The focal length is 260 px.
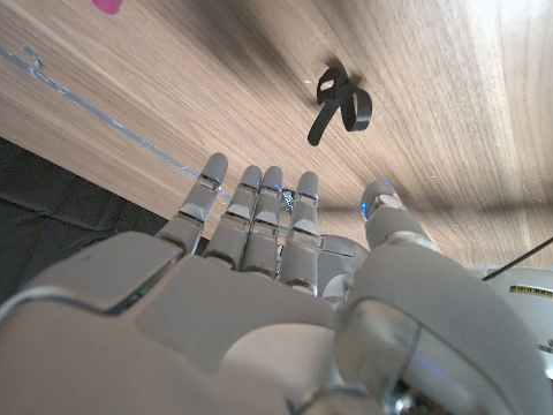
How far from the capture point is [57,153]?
437 mm

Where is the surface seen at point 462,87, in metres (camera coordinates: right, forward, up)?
(0.134, 0.185, 0.080)

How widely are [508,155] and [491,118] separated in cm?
5.0

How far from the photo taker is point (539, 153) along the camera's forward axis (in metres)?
0.217

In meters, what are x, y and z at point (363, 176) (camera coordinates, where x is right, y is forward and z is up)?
(0.103, 0.301, 0.033)

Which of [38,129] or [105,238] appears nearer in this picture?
[38,129]

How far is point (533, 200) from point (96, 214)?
27.87 inches

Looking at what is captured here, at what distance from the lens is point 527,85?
0.174 meters

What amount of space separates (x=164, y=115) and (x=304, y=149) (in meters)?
0.160

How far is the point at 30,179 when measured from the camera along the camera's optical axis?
18.94 inches

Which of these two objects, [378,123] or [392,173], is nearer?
[378,123]

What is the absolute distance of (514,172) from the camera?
0.241 m

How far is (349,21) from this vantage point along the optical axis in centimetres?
16.6

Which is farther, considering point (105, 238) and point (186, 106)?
point (105, 238)

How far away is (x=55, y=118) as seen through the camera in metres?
0.344

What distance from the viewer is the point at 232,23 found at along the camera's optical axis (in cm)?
18.5

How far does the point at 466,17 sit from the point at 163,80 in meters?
0.236
